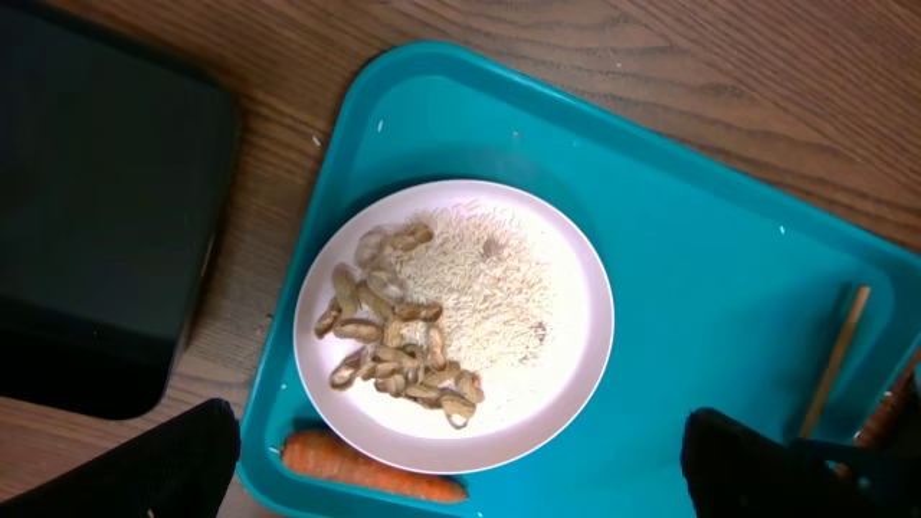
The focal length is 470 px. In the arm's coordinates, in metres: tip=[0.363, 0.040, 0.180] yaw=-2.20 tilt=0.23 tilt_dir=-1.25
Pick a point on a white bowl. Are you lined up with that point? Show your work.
White bowl: pixel (400, 432)
Spot straight below the gripper: (418, 236)
Offset right in the picture ~ -0.013 m
Offset up in the picture ~ -0.128 m
Picture right, in the arm's axes = (cos(yaw), sin(yaw)) = (cos(-2.20), sin(-2.20)) = (-0.589, -0.808)
Picture up, in the arm's axes = (-sin(yaw), cos(yaw)) = (0.808, -0.589)
Move = offset right * picture right + offset up * picture up = -0.013 * (-0.589, -0.808) + (-0.128) * (0.808, -0.589) = (-0.096, 0.086) m
Goal = tip + move = (0.363, 0.040) + (-0.096, 0.086) = (0.267, 0.126) m
Length of the move = sqrt((-0.096)**2 + 0.086**2) = 0.129 m
Lined up (within 0.02 m)? 0.129 >= 0.02, so no
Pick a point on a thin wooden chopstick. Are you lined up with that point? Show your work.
Thin wooden chopstick: pixel (855, 311)
Spot straight below the gripper: (418, 236)
Offset right in the picture ~ 0.300 m
Offset up in the picture ~ -0.060 m
Picture right, in the arm's axes = (cos(yaw), sin(yaw)) = (cos(-2.20), sin(-2.20)) = (-0.589, -0.808)
Picture up, in the arm's axes = (-sin(yaw), cos(yaw)) = (0.808, -0.589)
Move = offset right * picture right + offset up * picture up = 0.300 * (-0.589, -0.808) + (-0.060) * (0.808, -0.589) = (-0.225, -0.207) m
Goal = tip + move = (0.363, 0.040) + (-0.225, -0.207) = (0.138, -0.167) m
Length of the move = sqrt((-0.225)**2 + (-0.207)**2) = 0.306 m
Lined up (within 0.02 m)? 0.306 >= 0.02, so no
